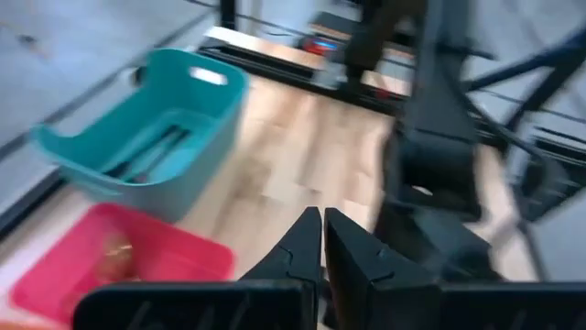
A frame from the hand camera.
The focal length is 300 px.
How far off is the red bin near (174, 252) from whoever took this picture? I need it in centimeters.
38.6 cm.
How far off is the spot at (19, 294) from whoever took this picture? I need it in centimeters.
28.1 cm.
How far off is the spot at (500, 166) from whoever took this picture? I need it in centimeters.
62.9 cm.
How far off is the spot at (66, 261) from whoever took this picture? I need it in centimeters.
33.0 cm.
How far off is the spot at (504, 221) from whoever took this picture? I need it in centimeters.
52.8 cm.
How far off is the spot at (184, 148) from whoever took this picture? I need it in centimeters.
51.2 cm.
